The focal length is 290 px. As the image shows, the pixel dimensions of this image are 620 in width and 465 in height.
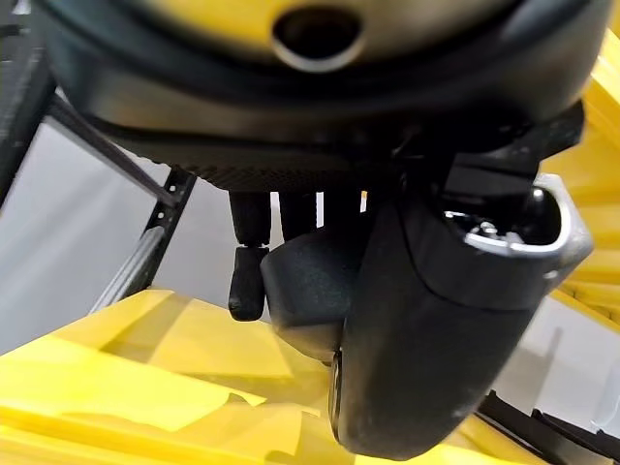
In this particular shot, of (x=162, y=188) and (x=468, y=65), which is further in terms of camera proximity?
(x=162, y=188)

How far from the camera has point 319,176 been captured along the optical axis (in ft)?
0.286

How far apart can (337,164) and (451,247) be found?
30 mm

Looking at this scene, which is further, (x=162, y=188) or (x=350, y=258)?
(x=162, y=188)

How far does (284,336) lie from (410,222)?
0.061 m

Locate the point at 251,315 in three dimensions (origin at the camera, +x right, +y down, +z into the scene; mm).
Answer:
(-32, 31, 131)

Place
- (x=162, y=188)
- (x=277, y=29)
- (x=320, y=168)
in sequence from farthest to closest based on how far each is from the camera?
1. (x=162, y=188)
2. (x=320, y=168)
3. (x=277, y=29)

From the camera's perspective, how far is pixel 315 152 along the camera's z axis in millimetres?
62

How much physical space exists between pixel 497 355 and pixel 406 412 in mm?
30

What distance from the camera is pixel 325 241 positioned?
104mm

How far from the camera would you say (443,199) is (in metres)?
0.062

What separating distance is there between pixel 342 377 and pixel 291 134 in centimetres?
7.6

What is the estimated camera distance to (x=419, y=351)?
73mm

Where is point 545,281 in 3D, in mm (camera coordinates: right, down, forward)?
(45, 8, 60)

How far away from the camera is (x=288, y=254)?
10.6 cm

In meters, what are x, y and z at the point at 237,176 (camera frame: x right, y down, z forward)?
(-0.025, -0.020, 0.087)

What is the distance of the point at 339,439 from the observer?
3.98 inches

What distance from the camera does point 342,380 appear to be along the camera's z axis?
0.096m

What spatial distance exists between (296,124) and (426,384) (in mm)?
70

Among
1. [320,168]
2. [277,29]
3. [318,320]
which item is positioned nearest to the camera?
[277,29]

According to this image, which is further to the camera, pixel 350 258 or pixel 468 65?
pixel 350 258

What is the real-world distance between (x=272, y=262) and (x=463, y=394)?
0.231 feet

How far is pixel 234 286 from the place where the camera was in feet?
0.445
